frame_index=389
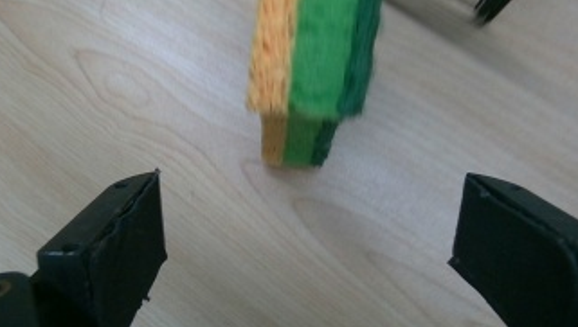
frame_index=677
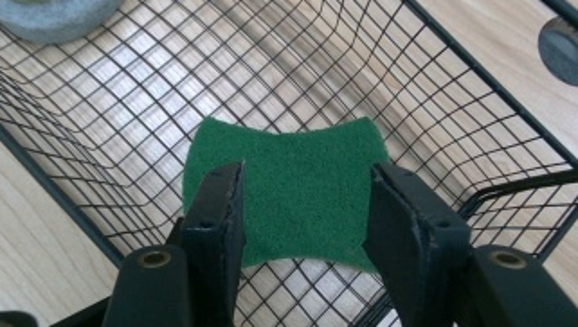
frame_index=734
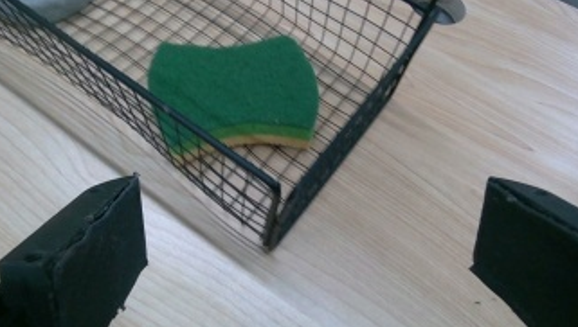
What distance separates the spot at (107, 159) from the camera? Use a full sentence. The spot at (107, 159) appears at a camera distance of 229 mm.
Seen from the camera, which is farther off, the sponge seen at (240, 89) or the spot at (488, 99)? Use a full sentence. Checking the sponge seen at (240, 89) against the spot at (488, 99), the farther from the camera turns out to be the spot at (488, 99).
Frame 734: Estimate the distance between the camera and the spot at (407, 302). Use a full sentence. From where the picture was taken, the spot at (407, 302) is about 210 mm away.
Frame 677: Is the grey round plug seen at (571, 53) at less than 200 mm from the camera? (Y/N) N
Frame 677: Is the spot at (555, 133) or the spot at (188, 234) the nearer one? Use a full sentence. Of the spot at (555, 133) and the spot at (188, 234), the one in front from the camera's view is the spot at (188, 234).
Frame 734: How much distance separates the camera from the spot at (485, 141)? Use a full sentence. Along the camera's viewing axis, the spot at (485, 141) is 271 mm out.
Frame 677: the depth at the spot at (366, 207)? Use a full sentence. The depth of the spot at (366, 207) is 184 mm.
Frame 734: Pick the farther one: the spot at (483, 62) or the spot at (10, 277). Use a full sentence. For the spot at (483, 62) versus the spot at (10, 277), the deeper object is the spot at (483, 62).
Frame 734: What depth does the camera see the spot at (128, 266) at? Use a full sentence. The photo places the spot at (128, 266) at a depth of 83 mm.
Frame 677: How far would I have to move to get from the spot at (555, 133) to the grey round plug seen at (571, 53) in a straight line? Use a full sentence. As the crow flies, the spot at (555, 133) to the grey round plug seen at (571, 53) is 73 mm.
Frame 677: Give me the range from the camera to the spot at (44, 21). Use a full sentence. The depth of the spot at (44, 21) is 193 mm.
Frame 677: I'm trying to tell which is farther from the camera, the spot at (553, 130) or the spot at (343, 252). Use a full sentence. Between the spot at (553, 130) and the spot at (343, 252), the object deeper in the scene is the spot at (553, 130).
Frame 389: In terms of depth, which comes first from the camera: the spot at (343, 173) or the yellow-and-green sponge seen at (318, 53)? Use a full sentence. Depth-wise, of the spot at (343, 173) and the yellow-and-green sponge seen at (318, 53), the nearer is the yellow-and-green sponge seen at (318, 53).
